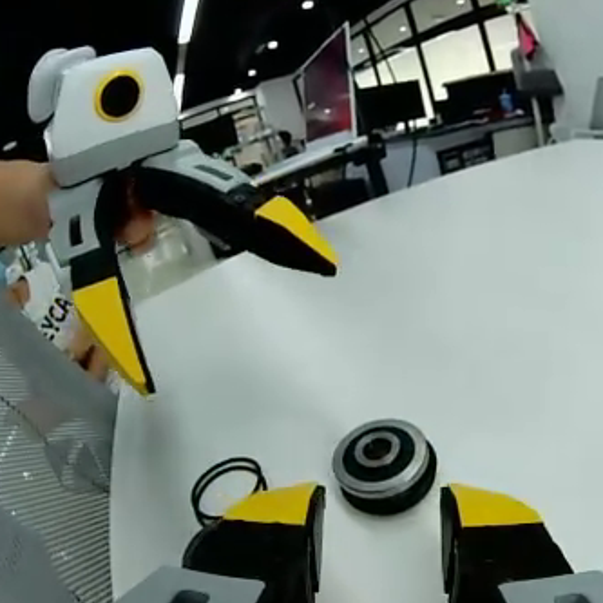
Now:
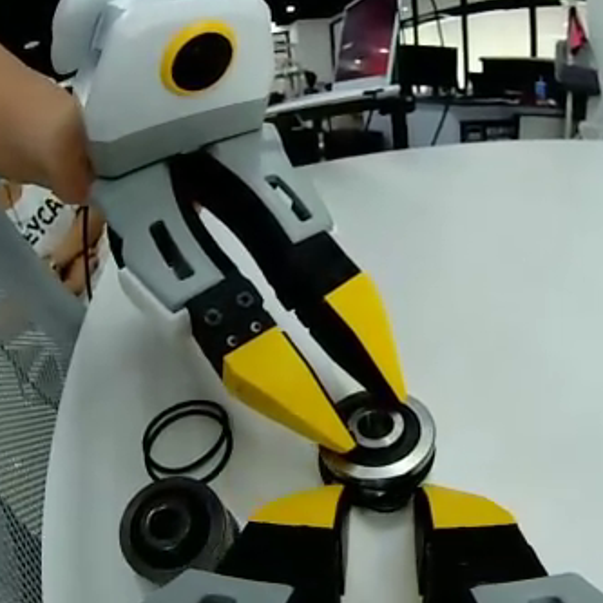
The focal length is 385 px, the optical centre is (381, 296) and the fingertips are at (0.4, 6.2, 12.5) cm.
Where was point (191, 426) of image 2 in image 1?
[230, 480]
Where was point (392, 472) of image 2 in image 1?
[399, 484]
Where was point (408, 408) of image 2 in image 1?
[402, 430]
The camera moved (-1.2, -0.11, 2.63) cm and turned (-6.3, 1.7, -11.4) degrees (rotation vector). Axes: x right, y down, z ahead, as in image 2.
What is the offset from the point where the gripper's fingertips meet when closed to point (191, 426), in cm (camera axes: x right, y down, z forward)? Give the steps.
Same point in image 1: (230, 480)
Lens distortion: too large to triangulate
Estimated depth ~ 15.2 cm
Right of the camera ~ -8.6 cm
Down from the camera ~ 5.9 cm
Offset = (right, down, depth) - fingertips = (-8.6, 5.9, 15.2) - (0.4, 6.2, 12.5) = (-9.0, -0.3, 2.7) cm
Between the fingers? no
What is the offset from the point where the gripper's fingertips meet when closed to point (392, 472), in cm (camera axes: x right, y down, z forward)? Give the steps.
Same point in image 1: (399, 484)
Lens distortion: too large to triangulate
Estimated depth ~ 11.5 cm
Right of the camera ~ 0.3 cm
Down from the camera ~ 5.7 cm
Offset = (right, down, depth) - fingertips = (0.3, 5.7, 11.5) - (0.4, 6.2, 12.5) = (-0.1, -0.5, -1.0) cm
Between the fingers? yes
